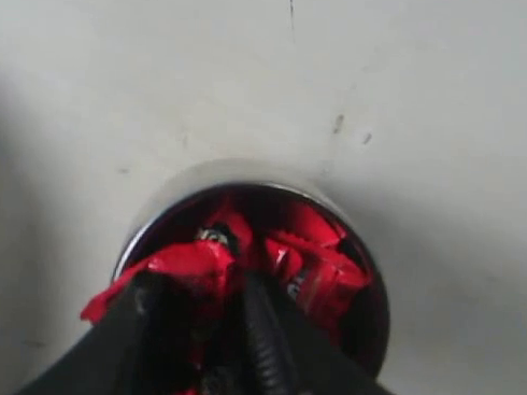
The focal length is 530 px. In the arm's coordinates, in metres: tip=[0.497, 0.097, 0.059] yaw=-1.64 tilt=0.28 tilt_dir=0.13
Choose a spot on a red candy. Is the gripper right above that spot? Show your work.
Red candy: pixel (194, 261)
Spot straight below the gripper: (205, 309)
Offset right in the image ≈ -0.003 m
Offset up in the image ≈ 0.011 m
Image right, in the arm's axes = (cos(yaw), sin(yaw)) = (cos(-1.64), sin(-1.64)) = (-0.069, -0.998)
Image up, in the arm's axes = (-sin(yaw), cos(yaw)) = (0.998, -0.069)
Move = offset right · image right + offset up · image up = -0.003 · (-0.069, -0.998) + 0.011 · (0.998, -0.069) = (0.011, 0.002) m
Goal = tip + move = (0.497, 0.097) + (0.011, 0.002) = (0.508, 0.099) m
Distance to move = √(0.011² + 0.002²) = 0.011 m
Lined up (within 0.02 m)? 0.011 < 0.02, so yes
